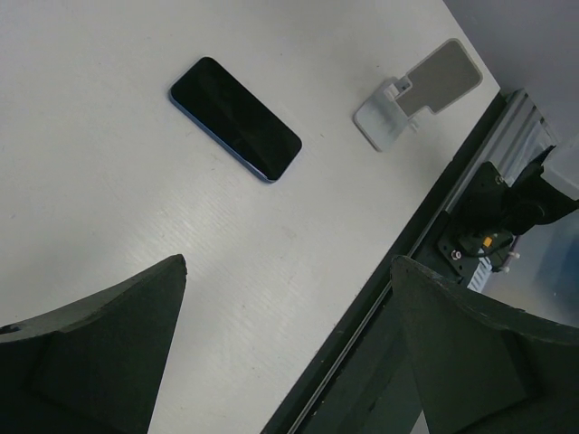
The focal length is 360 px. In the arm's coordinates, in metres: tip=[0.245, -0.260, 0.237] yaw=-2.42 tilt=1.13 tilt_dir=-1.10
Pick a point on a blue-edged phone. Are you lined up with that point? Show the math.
Blue-edged phone: at (235, 117)
Spot straight below the gripper: (183, 278)
Error right in the image: about 0.044 m
Error up in the image: about 0.172 m
Image right, in the arm's axes = (cos(yaw), sin(yaw)) = (cos(-2.42), sin(-2.42)) = (-0.751, -0.661)
Image up, in the arm's axes = (-sin(yaw), cos(yaw)) = (0.661, -0.751)
Move = error right * image right + error up * image up = 0.044 * (-0.751, -0.661) + 0.172 * (0.661, -0.751) = (0.081, -0.158) m
Goal = tip + move = (0.245, -0.260) + (0.081, -0.158) = (0.326, -0.418) m
Distance to move = sqrt(0.081^2 + (-0.158)^2) = 0.178 m
Lined up (within 0.02 m)? 0.178 >= 0.02, so no
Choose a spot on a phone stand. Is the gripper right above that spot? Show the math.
Phone stand: at (415, 91)
Spot straight below the gripper: (183, 278)
Error right in the image: about 0.255 m
Error up in the image: about 0.229 m
Image right, in the arm's axes = (cos(yaw), sin(yaw)) = (cos(-2.42), sin(-2.42)) = (-0.751, -0.661)
Image up, in the arm's axes = (-sin(yaw), cos(yaw)) = (0.661, -0.751)
Move = error right * image right + error up * image up = 0.255 * (-0.751, -0.661) + 0.229 * (0.661, -0.751) = (-0.040, -0.341) m
Goal = tip + move = (0.245, -0.260) + (-0.040, -0.341) = (0.205, -0.601) m
Distance to move = sqrt((-0.040)^2 + (-0.341)^2) = 0.343 m
Lined up (within 0.02 m)? 0.343 >= 0.02, so no
